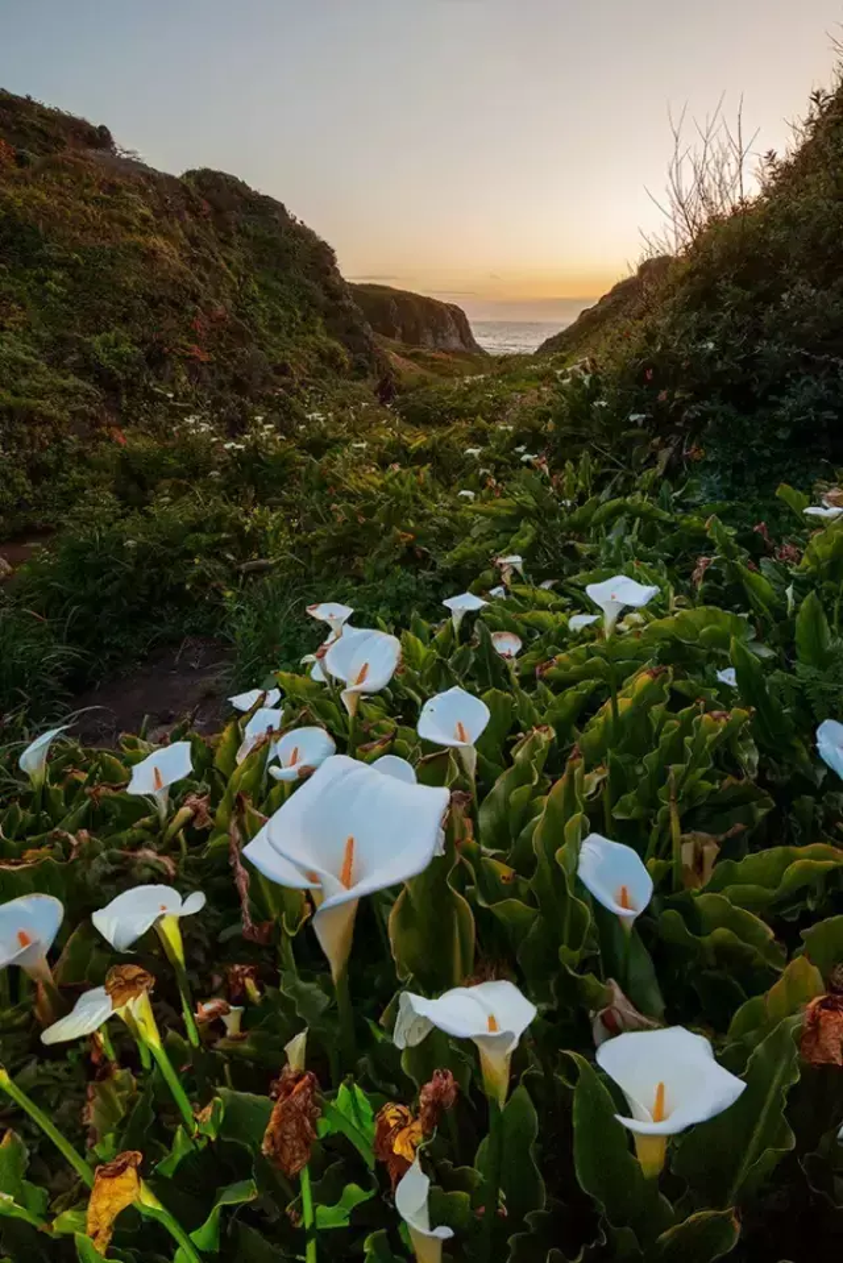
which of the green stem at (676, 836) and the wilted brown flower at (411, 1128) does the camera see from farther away the green stem
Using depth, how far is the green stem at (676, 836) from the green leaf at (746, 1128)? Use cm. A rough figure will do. 37 centimetres
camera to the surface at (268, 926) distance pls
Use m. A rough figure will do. 1.08 metres
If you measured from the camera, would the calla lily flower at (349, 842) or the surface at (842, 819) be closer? the calla lily flower at (349, 842)
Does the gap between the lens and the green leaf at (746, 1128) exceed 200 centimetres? no
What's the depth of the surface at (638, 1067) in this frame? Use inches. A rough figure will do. 27 inches
